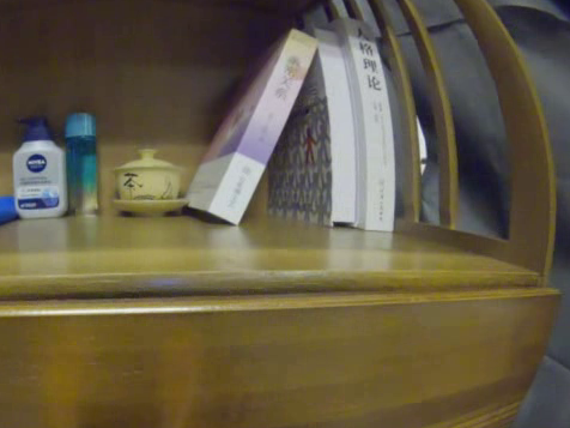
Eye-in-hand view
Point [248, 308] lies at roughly 0.122 meters from the camera.
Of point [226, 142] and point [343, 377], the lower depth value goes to point [343, 377].
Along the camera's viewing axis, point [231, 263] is 0.147 meters out.
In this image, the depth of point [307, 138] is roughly 0.422 meters.
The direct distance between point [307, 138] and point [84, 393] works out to 0.372 meters.
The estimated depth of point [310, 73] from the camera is 0.395 meters.
